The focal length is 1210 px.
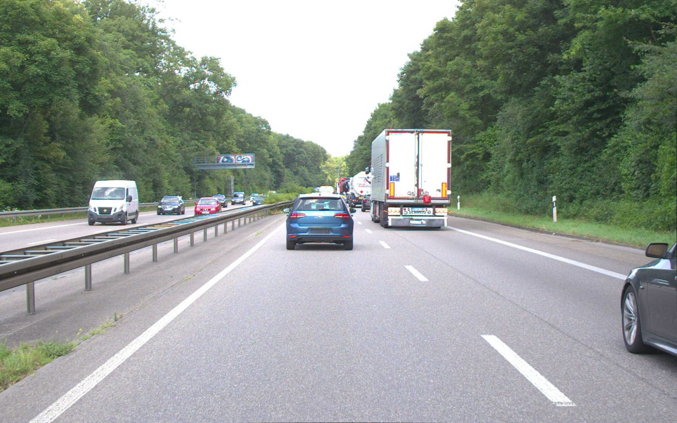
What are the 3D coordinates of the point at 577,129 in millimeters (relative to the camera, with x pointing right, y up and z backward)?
(11473, 3659, -57399)

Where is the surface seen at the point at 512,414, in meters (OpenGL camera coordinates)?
(1.20, -1.40, -8.23)

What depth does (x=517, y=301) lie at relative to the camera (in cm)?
1660

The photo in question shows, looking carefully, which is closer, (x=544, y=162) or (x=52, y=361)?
(x=52, y=361)

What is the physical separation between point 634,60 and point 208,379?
135 ft

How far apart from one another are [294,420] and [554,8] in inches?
1999

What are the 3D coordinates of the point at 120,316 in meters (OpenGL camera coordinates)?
(-2.59, -1.30, -14.47)

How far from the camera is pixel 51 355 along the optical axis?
10.8 metres

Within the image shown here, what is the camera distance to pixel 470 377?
9842mm

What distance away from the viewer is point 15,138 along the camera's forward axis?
232 ft

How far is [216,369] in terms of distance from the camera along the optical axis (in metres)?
10.3

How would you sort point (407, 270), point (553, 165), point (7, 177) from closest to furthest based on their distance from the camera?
point (407, 270)
point (553, 165)
point (7, 177)

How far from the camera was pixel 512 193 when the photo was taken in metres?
75.9

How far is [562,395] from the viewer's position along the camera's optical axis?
9.01m

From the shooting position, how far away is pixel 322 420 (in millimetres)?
8038

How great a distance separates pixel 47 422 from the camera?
7948 millimetres

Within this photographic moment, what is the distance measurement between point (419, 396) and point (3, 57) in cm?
6294

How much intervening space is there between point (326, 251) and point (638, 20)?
74.0ft

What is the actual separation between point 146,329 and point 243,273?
8517 millimetres

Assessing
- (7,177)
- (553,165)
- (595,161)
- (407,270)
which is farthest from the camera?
(7,177)

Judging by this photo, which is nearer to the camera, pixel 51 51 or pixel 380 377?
pixel 380 377

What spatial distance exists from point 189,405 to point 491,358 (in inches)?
137

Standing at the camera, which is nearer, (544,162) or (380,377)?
(380,377)
